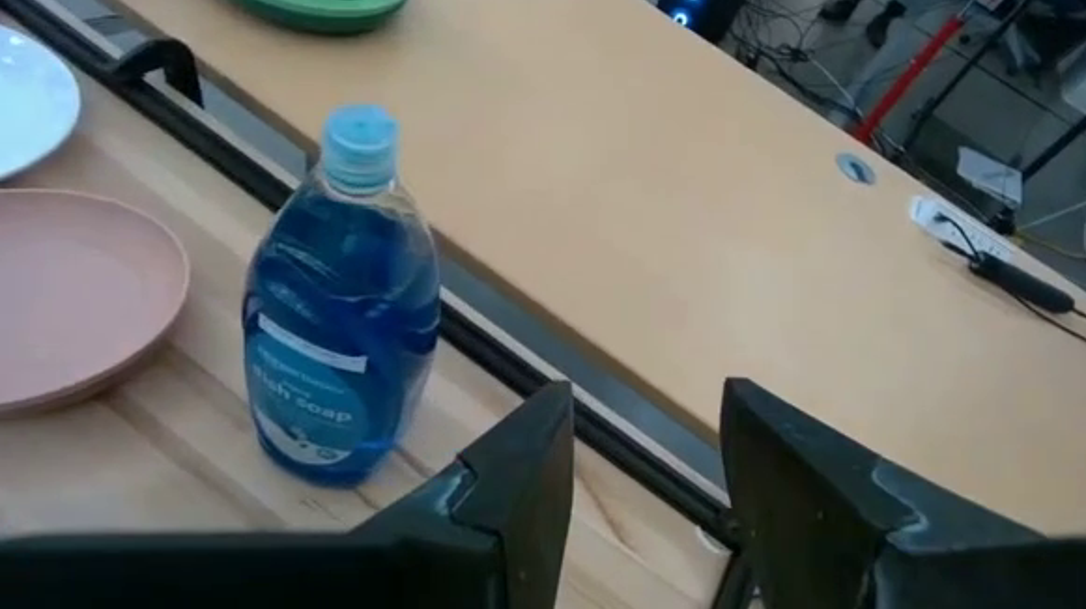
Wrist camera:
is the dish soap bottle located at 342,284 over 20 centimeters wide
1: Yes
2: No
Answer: 2
